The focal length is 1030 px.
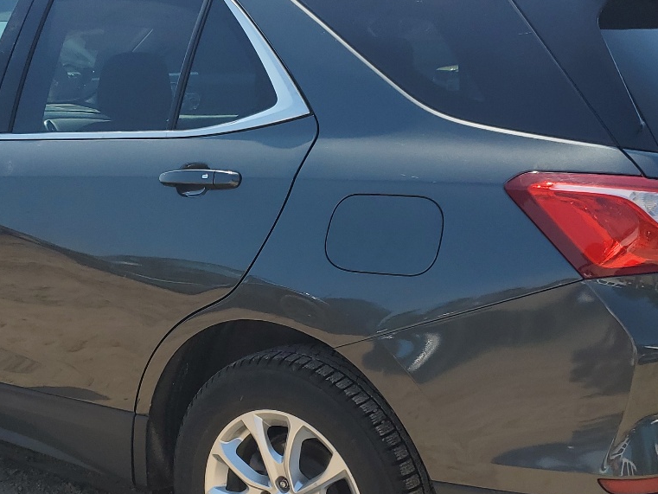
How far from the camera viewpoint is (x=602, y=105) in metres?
2.31

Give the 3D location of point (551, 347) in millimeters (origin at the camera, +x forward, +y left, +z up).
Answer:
(2208, -470, -213)

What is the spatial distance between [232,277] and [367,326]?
0.42 m

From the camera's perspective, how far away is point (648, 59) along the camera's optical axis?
2437mm

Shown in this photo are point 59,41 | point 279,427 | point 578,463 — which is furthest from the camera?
point 59,41

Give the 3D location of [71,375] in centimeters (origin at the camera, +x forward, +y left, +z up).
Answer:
(304, 77, -39)

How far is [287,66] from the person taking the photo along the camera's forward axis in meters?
2.73

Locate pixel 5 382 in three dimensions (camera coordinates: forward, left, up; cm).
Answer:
(323, 103, -43)

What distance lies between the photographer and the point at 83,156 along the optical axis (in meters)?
3.01

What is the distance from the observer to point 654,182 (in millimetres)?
2207

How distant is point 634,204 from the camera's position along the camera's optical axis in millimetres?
2187

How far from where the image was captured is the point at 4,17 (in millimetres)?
3452

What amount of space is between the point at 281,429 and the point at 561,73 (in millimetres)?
1110

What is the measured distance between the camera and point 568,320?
2.19 m

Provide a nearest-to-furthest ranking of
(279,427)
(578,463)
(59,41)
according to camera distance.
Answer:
(578,463) < (279,427) < (59,41)

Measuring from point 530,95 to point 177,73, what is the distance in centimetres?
107

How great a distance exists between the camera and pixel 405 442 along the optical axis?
2.42 metres

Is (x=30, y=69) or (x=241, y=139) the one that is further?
(x=30, y=69)

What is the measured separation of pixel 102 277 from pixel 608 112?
1.43m

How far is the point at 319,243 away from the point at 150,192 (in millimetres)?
591

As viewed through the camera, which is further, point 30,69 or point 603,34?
point 30,69

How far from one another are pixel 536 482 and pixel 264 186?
98 cm
